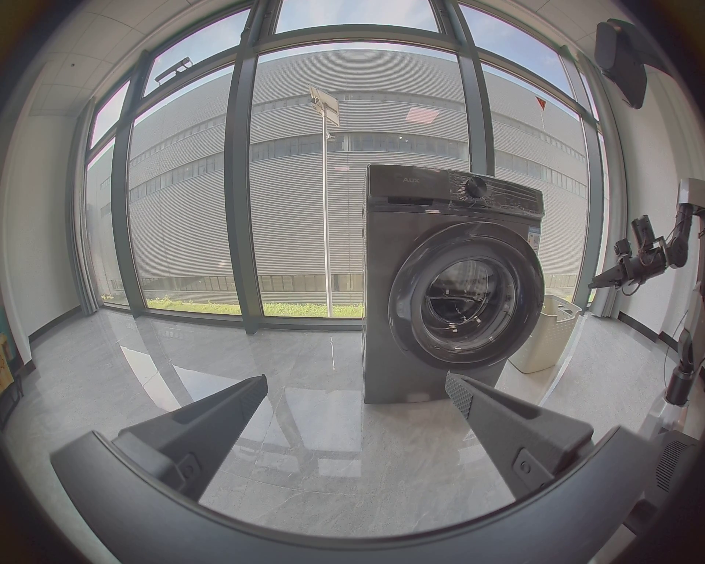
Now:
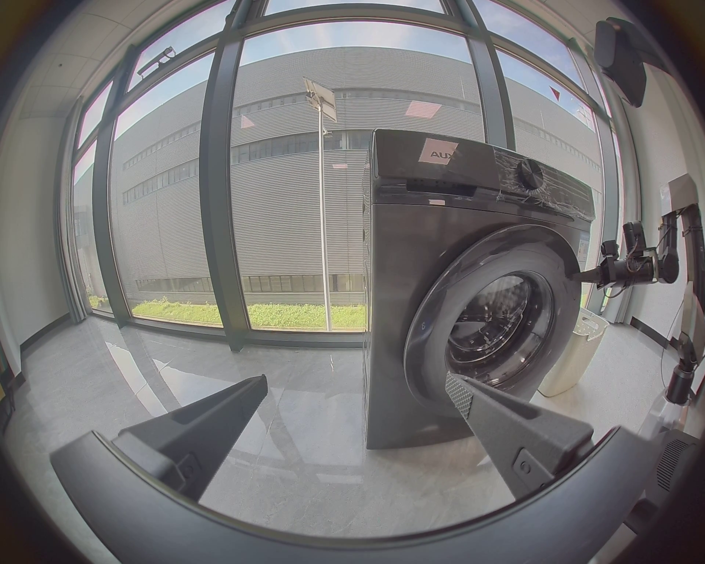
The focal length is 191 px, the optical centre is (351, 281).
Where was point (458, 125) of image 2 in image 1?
[445, 139]
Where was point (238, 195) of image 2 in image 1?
[256, 198]
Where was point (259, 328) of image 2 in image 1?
[272, 315]
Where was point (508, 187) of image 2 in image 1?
[457, 197]
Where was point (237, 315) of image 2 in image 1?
[253, 302]
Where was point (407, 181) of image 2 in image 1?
[388, 198]
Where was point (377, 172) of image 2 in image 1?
[369, 192]
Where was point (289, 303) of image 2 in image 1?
[299, 291]
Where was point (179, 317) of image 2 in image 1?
[196, 306]
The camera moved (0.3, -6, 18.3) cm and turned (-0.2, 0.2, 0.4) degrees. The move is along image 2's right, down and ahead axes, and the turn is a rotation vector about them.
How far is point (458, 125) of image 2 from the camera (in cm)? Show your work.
Same point in image 1: (445, 139)
Lens distortion: too large to triangulate
Depth ≈ 72.9 cm
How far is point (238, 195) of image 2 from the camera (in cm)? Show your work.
Same point in image 1: (256, 198)
Lens distortion: too large to triangulate
Depth ≈ 86.4 cm
